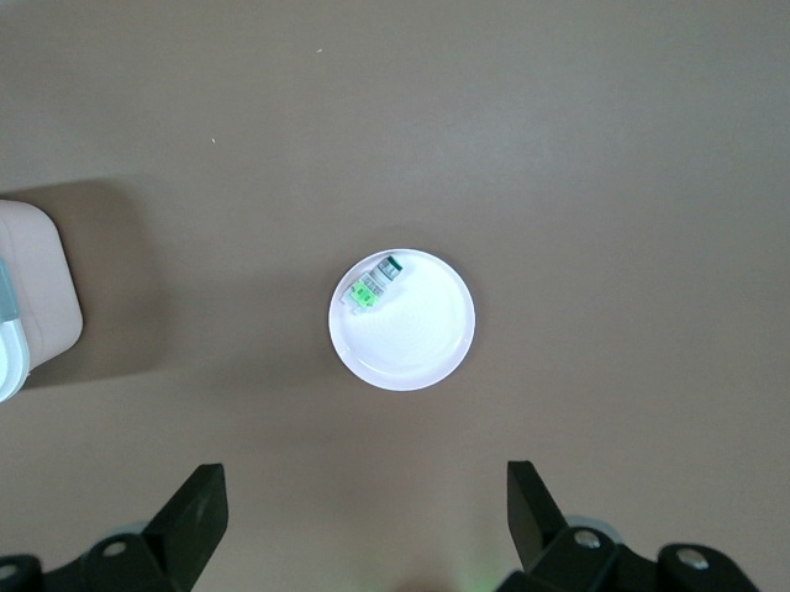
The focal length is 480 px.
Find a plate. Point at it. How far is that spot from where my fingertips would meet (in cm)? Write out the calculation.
Where the fingertips would meet: pixel (366, 471), depth ≈ 16.4 cm
Plate: pixel (404, 344), depth ≈ 62.4 cm
Ahead = object depth - fingertip depth = 62.4 - 16.4 = 46.0 cm
Right of the fingertips ≈ 1.9 cm
Down from the fingertips ≈ 0.1 cm
Distance = √(ahead² + right² + down²) = √(46.0² + 1.9² + 0.1²) = 46.0 cm
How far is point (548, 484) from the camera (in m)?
0.663
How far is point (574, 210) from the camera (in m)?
0.590
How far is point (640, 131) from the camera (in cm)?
57.0
